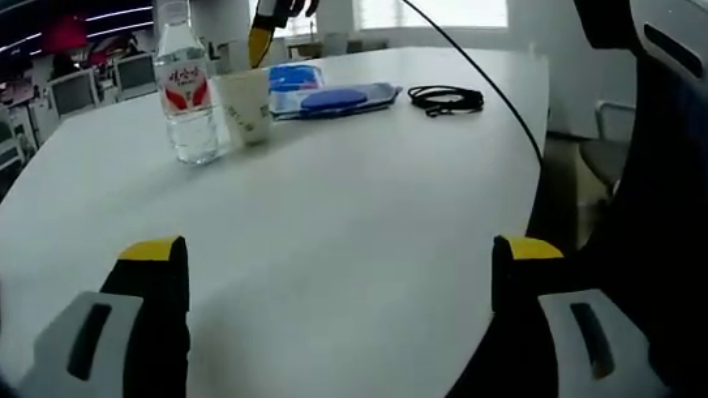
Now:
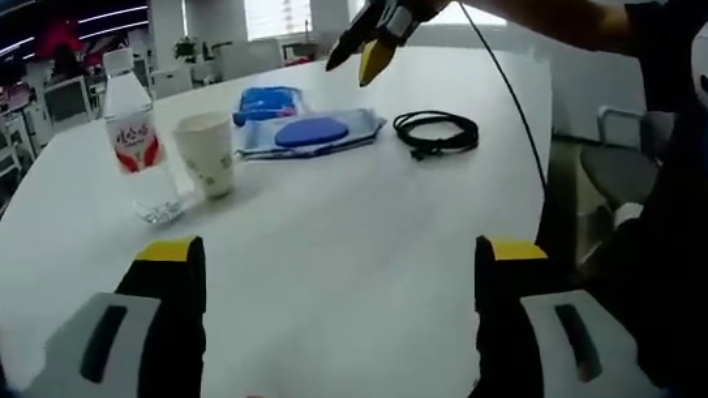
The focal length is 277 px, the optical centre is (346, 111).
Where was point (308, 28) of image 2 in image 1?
[313, 29]
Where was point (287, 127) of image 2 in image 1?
[310, 96]
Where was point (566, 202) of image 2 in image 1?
[566, 196]
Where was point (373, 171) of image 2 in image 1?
[393, 124]
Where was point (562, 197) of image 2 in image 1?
[562, 190]
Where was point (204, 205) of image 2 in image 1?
[239, 152]
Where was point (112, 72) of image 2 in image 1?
[170, 21]
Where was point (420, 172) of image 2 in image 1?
[433, 127]
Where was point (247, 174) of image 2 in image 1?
[277, 129]
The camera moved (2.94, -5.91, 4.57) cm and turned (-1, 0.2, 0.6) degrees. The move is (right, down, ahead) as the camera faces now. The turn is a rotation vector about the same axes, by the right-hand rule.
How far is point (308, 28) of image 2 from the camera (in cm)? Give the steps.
In image 1: (313, 29)
Lens distortion: small
With the camera's turn undone = (313, 29) rotated by (1, -0.2, -0.6) degrees = (311, 24)
Disparity in y = 24 − 28 = -4 px, too small to triangulate
Depth ≈ 346.9 cm
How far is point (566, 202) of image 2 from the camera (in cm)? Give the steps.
In image 1: (566, 196)
Lens distortion: too large to triangulate
Depth ≈ 114.7 cm
